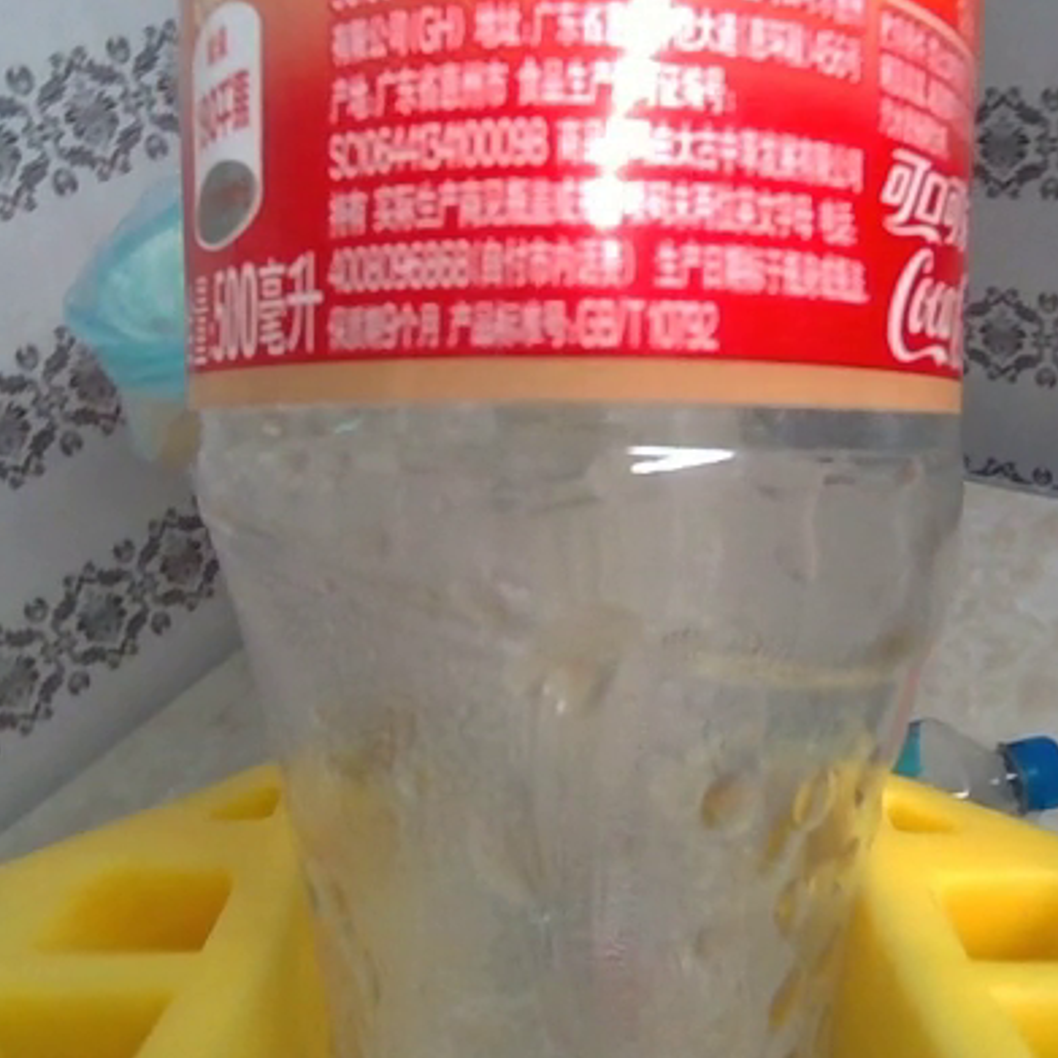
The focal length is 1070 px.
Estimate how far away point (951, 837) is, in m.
0.076
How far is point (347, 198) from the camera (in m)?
0.060
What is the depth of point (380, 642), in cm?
6.1
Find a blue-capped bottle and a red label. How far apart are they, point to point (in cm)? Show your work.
Blue-capped bottle: at (1018, 777), depth ≈ 45.6 cm
Red label: at (580, 66), depth ≈ 5.7 cm
Gap in the image plane ≈ 25.5 cm
Depth gap = 45.6 − 5.7 = 39.9 cm
Distance = √(gap in the image plane² + depth gap²) = √(25.5² + 39.9²) = 47.4 cm
